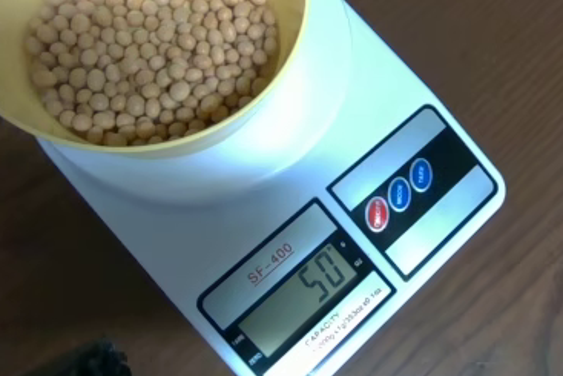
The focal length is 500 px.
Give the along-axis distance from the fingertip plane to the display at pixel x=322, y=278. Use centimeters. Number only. 10.8
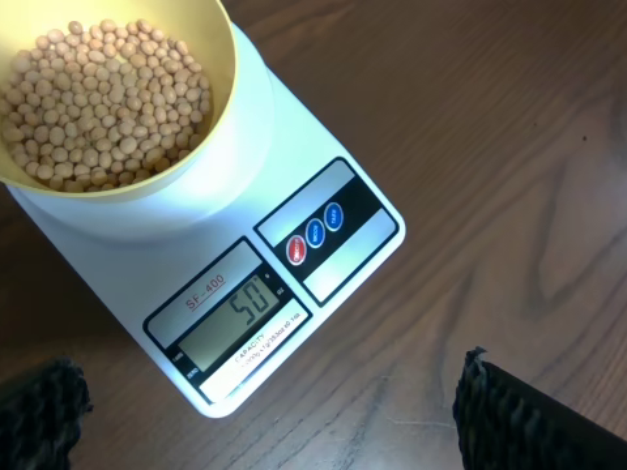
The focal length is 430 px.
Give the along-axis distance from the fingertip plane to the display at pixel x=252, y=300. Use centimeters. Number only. 11.0
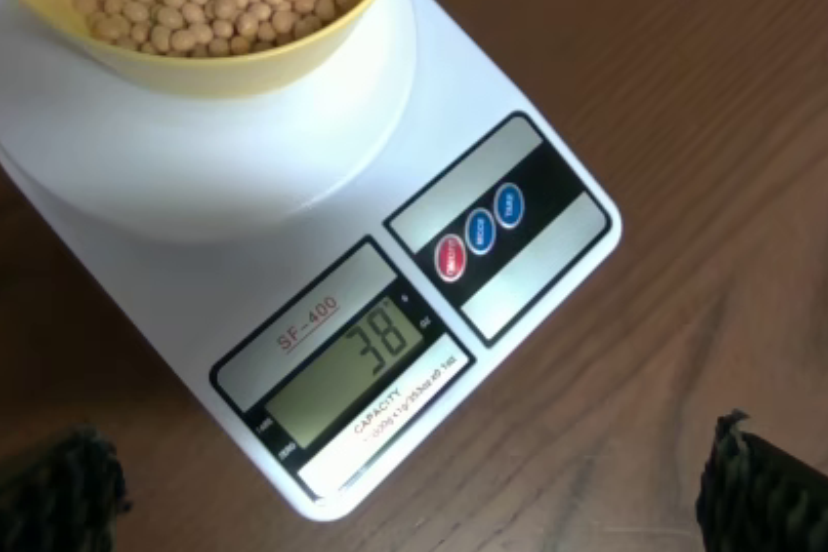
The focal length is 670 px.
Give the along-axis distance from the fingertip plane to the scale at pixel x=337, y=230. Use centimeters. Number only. 12.5
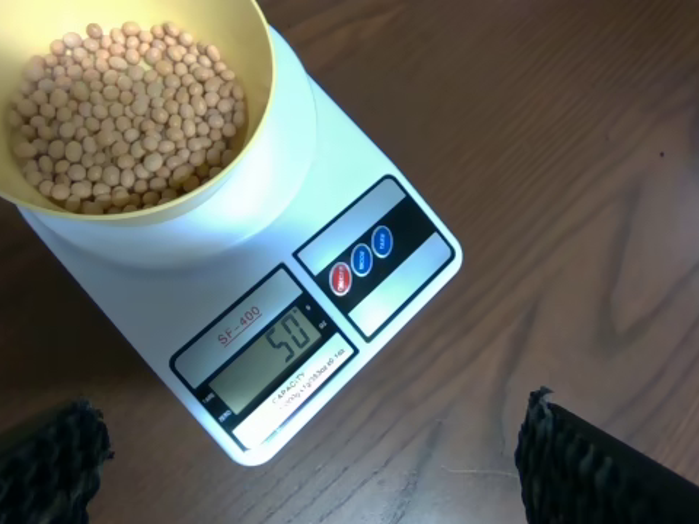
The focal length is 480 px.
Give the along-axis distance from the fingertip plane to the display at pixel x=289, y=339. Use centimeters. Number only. 10.8
